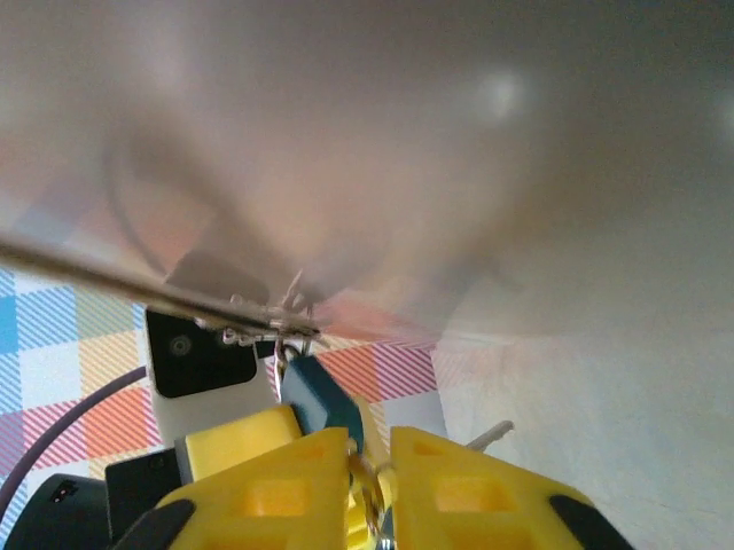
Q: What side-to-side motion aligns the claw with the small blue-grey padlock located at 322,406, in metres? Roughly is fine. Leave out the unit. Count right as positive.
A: -0.01
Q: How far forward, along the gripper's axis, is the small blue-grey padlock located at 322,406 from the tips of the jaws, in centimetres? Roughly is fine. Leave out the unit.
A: 1
